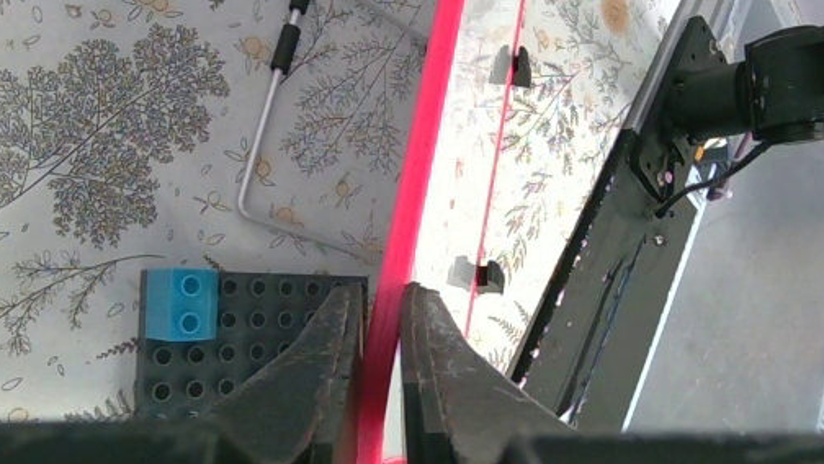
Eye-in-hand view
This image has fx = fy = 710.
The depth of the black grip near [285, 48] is 38.5 cm.
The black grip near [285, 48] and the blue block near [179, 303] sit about 15.3 cm from each other.
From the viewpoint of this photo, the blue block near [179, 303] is 31.6 cm away.
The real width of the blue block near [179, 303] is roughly 3.4 cm.
